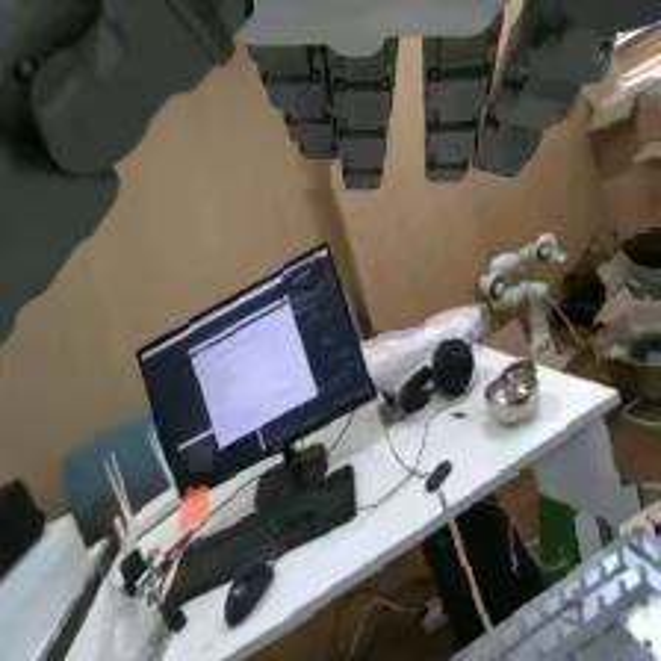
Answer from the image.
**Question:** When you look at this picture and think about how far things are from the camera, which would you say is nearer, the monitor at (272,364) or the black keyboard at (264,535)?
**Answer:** the black keyboard

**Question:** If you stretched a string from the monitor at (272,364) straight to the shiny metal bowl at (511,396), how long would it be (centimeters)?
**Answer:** about 56.8 centimeters

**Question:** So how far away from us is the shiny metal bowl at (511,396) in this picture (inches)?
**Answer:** about 33.1 inches

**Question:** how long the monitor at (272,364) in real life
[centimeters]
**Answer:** about 54.2 centimeters

